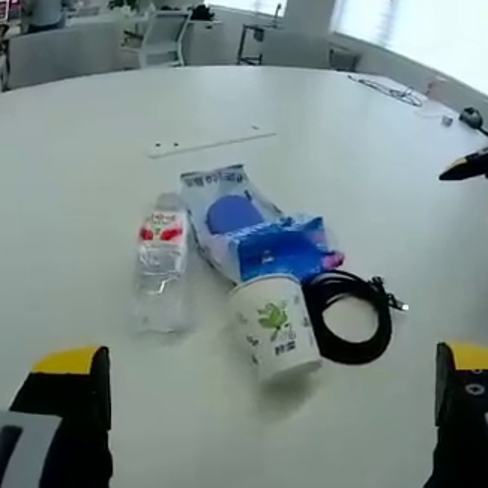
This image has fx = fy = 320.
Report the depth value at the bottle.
26.0 cm
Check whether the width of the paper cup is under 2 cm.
no
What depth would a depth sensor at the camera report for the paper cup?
24.3 cm
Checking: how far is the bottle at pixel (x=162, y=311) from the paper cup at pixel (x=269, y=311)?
9.7 cm
